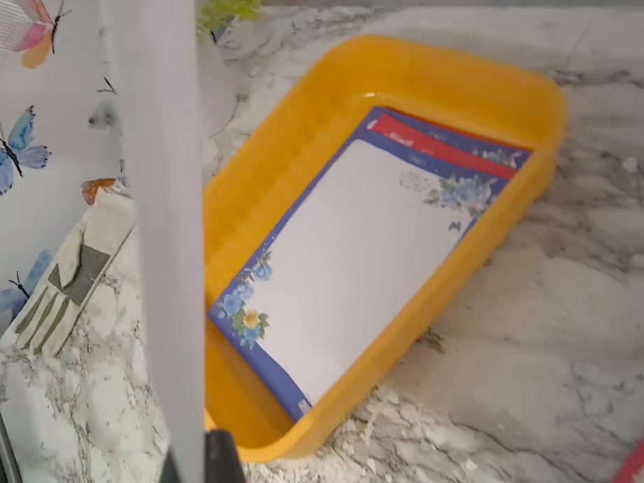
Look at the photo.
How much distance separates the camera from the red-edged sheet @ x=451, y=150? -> 466 mm
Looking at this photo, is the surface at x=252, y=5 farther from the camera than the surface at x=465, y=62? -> yes
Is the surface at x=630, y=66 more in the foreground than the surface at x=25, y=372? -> yes
